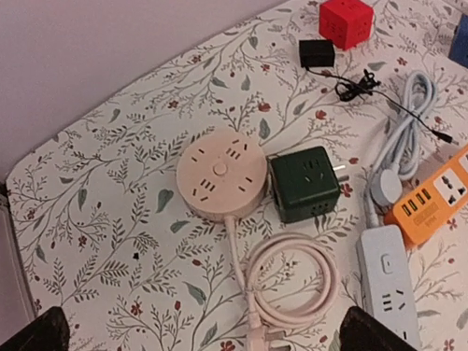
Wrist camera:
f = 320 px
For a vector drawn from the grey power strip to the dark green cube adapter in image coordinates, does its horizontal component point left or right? Left
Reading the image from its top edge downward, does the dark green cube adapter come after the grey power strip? No
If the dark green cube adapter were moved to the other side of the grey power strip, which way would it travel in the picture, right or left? Right
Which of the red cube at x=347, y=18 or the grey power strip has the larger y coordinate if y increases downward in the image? The grey power strip
